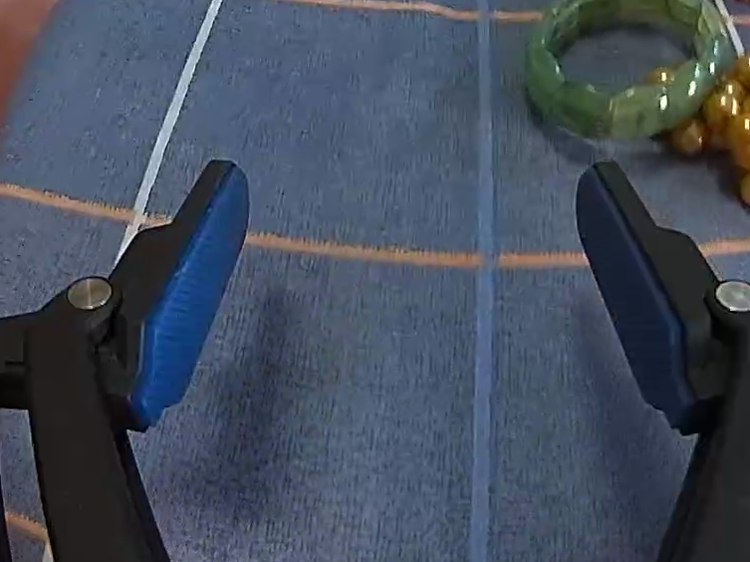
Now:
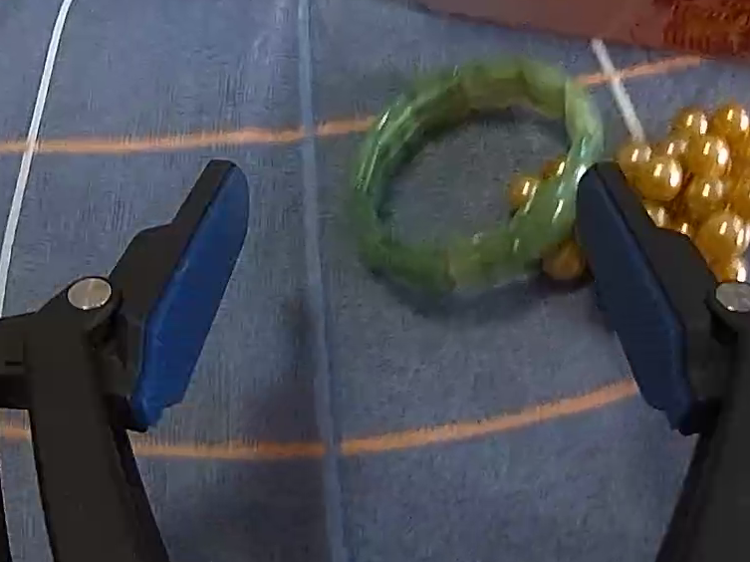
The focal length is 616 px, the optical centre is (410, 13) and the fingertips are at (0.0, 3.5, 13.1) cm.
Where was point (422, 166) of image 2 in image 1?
[578, 52]
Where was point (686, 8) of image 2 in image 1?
out of view
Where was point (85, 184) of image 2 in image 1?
[275, 25]
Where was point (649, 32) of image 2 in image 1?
out of view
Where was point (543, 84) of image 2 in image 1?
[682, 3]
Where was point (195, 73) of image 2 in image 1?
out of view
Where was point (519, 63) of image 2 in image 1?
out of view
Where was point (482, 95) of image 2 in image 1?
[631, 7]
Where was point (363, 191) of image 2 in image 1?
[542, 50]
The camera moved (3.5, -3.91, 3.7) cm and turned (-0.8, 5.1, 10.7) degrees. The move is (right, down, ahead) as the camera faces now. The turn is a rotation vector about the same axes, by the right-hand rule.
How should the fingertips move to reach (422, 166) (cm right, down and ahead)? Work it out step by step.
Same point in image 1: (578, 52)
Lens distortion: small
Without the rotation = (578, 52) rotated by (0.8, -5.1, -10.7) degrees = (524, 17)
Parallax in y = 17 - 166 = -149 px
Pixels from centre = 17 - 13 = 4 px
Depth = (focal length * move down - pixels from centre * move ahead) / parallax = (616 * (-3.91) - 4 * 3.7) / (-149) = (-2408.56 - 14.8) / (-149) = -2423.36 / (-149) = 16.3 cm
Right of the camera = (x - centre x) * depth / focal length = (422 - 410) * 16.3 / 616 = 0.3 cm
Down from the camera = (y - centre y) * depth / focal length = (166 - 13) * 16.3 / 616 = 4.0 cm
Offset = (right, down, depth) - fingertips = (0.3, 4.0, 16.3) - (0.0, 3.5, 13.1) = (0.3, 0.5, 3.2) cm
Between the fingers? no
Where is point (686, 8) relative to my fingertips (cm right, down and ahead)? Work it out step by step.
Same point in image 1: out of view, so can't triangulate
Estimated depth: about 16.8 cm
Right of the camera: about 8.1 cm
Down from the camera: about -0.1 cm
Offset = (right, down, depth) - fingertips = (8.1, -0.1, 16.8) - (0.0, 3.5, 13.1) = (8.1, -3.6, 3.7) cm
Between the fingers? no
